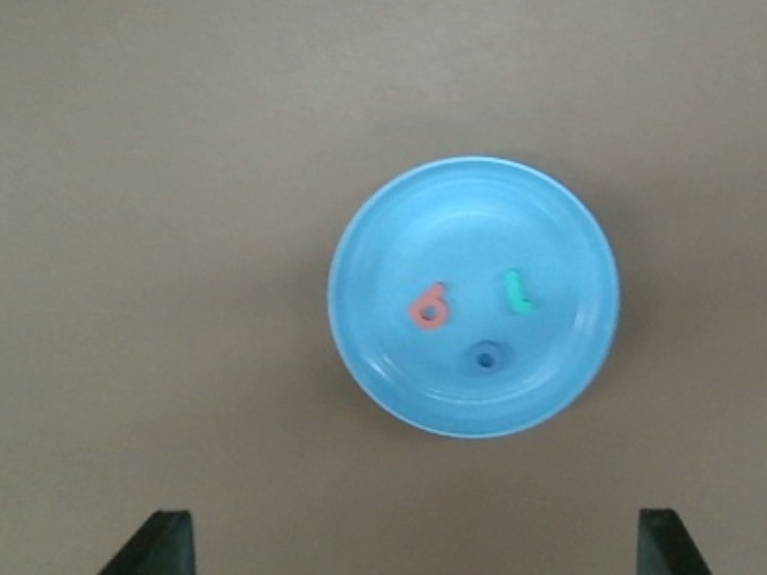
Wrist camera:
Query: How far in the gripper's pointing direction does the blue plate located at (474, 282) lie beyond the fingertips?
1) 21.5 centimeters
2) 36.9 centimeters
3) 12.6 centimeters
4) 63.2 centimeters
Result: 2
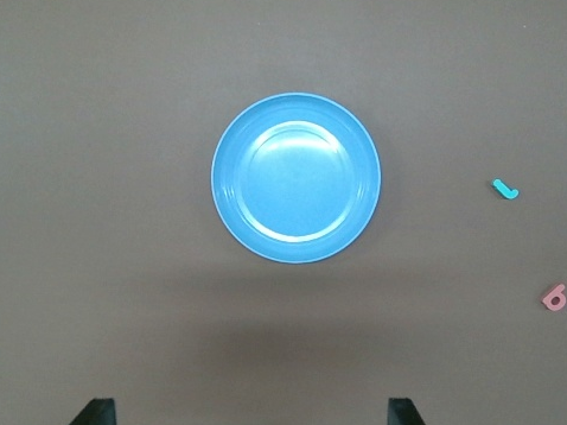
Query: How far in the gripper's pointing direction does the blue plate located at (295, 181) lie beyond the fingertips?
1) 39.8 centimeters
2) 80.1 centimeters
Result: 1
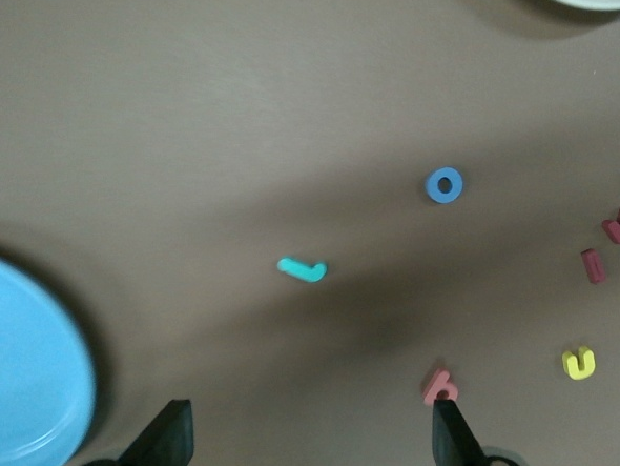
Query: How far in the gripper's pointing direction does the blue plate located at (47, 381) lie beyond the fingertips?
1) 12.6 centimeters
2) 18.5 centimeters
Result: 1
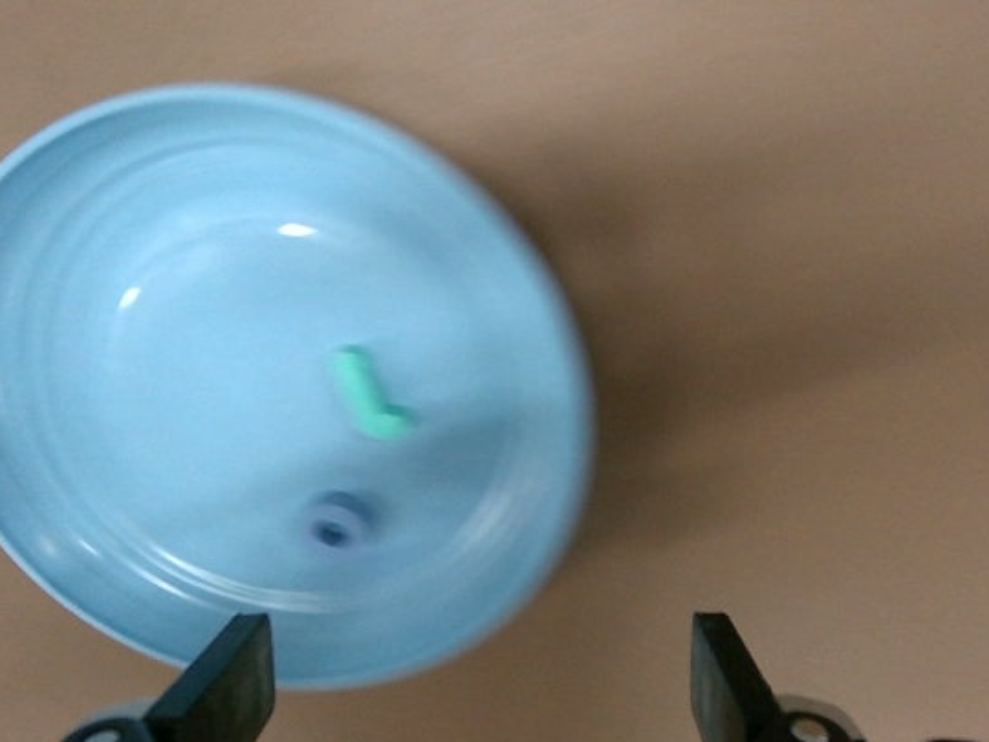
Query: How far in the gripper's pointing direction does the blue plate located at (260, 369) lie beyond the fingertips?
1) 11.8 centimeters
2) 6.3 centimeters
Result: 2
